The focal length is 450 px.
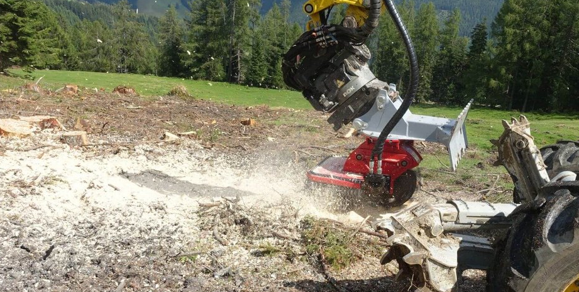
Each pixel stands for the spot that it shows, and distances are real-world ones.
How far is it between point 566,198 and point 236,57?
49.5 metres

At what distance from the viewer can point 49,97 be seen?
1383 centimetres

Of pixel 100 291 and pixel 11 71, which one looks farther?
pixel 11 71

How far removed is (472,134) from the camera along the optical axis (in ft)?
39.8

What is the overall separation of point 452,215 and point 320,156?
19.0 feet

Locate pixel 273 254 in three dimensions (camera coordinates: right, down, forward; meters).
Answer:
(-0.16, 1.07, 4.43)

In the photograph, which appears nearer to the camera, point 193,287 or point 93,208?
point 193,287

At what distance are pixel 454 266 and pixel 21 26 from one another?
32.7 m

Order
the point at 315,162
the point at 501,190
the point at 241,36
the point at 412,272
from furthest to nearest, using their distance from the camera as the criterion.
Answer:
the point at 241,36 > the point at 315,162 > the point at 501,190 > the point at 412,272

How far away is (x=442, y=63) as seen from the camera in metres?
55.6

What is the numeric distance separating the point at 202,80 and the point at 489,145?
3903cm

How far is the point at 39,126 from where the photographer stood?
8888 millimetres

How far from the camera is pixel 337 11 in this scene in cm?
981

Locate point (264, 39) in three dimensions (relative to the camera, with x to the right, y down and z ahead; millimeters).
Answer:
(-3292, -14019, 58865)

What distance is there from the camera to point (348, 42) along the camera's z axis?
502 cm

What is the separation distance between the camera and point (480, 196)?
6.69 metres

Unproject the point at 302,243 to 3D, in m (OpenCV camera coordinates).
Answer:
(0.13, 1.01, 4.66)

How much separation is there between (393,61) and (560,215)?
183 feet

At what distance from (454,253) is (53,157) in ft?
21.3

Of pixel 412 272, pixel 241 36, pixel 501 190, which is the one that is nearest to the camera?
pixel 412 272

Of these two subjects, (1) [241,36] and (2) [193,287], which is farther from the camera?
(1) [241,36]

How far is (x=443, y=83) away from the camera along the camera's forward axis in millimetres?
56712

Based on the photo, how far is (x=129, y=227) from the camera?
4.83 m
